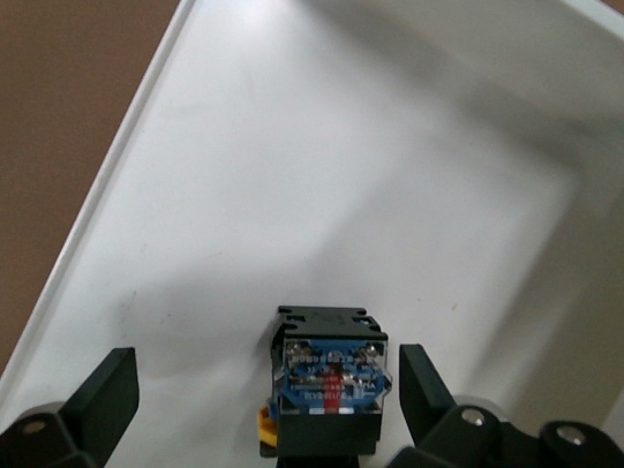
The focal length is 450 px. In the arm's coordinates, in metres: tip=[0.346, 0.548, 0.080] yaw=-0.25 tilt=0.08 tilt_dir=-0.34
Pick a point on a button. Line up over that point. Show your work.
Button: at (332, 380)
Where the gripper would land: (268, 355)
Error right in the image ≈ 0.018 m
Error up in the image ≈ 0.006 m, after correcting for the viewing angle (in raw pixels, the point is below the landing spot)
Image right, in the arm's axes = (cos(yaw), sin(yaw)) = (cos(-0.25), sin(-0.25)) = (0.969, -0.247)
Image up, in the arm's axes = (-sin(yaw), cos(yaw)) = (0.247, 0.969)
Move = error right * image right + error up * image up = 0.018 * (0.969, -0.247) + 0.006 * (0.247, 0.969) = (0.019, 0.001) m
New position = tip + move = (0.346, 0.548) + (0.019, 0.001) = (0.365, 0.549) m
Length of the move = sqrt(0.019^2 + 0.001^2) = 0.019 m
Already lined up (within 0.02 m)? 0.019 < 0.02, so yes
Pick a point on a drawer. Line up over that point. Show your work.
Drawer: at (307, 145)
Where the gripper would land: (268, 355)
Error right in the image ≈ 0.014 m
Error up in the image ≈ 0.077 m
Image right, in the arm's axes = (cos(yaw), sin(yaw)) = (cos(-0.25), sin(-0.25)) = (0.969, -0.247)
Image up, in the arm's axes = (-sin(yaw), cos(yaw)) = (0.247, 0.969)
Move = error right * image right + error up * image up = 0.014 * (0.969, -0.247) + 0.077 * (0.247, 0.969) = (0.033, 0.071) m
New position = tip + move = (0.346, 0.548) + (0.033, 0.071) = (0.379, 0.619) m
Length of the move = sqrt(0.033^2 + 0.071^2) = 0.078 m
Already lined up (within 0.02 m)? 0.078 >= 0.02, so no
